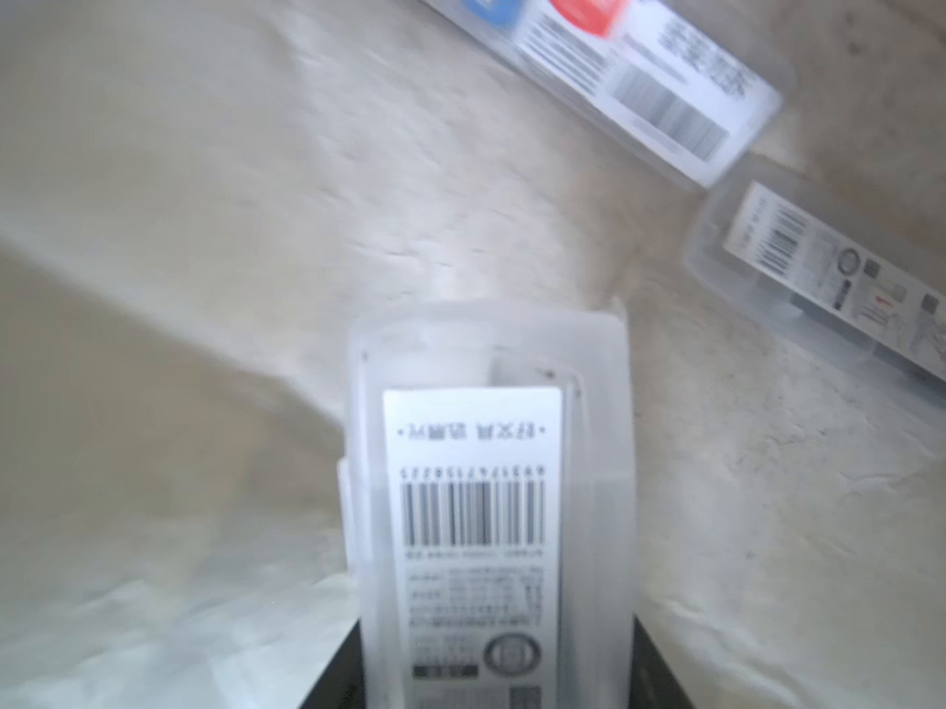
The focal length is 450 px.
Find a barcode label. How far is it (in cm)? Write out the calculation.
Pixel: (659, 107)
Endpoints: (621, 78), (717, 148)
Size in the image = sqrt((717 - 621)^2 + (148 - 78)^2) = 119 px
Actual size ≈ 3.8 cm
Depth = focal length * actual size / size in the image = 450 * 3.8 / 119 = 14.4 cm
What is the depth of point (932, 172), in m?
0.160
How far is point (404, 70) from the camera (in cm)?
14.2
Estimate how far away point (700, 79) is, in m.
0.138
